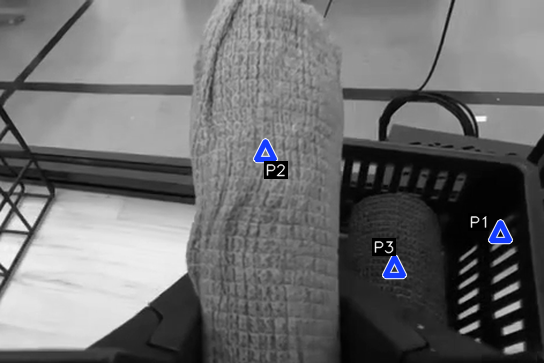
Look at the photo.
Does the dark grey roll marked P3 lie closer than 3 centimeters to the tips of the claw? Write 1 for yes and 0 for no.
0

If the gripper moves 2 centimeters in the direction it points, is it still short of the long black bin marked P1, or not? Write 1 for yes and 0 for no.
1

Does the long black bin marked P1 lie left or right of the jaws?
right

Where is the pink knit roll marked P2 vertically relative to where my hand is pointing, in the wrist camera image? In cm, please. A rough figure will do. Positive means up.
+4

